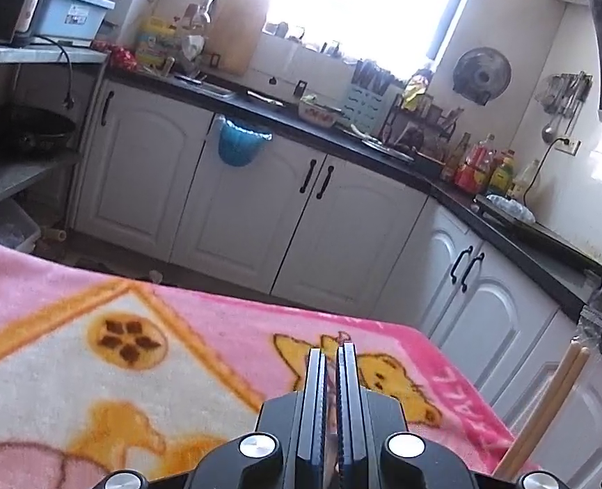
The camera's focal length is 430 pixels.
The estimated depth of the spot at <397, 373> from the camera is 0.58 m.
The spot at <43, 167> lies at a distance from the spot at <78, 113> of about 0.30 m.
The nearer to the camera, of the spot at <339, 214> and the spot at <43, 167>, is the spot at <43, 167>.
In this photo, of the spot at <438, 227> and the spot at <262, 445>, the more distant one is the spot at <438, 227>.
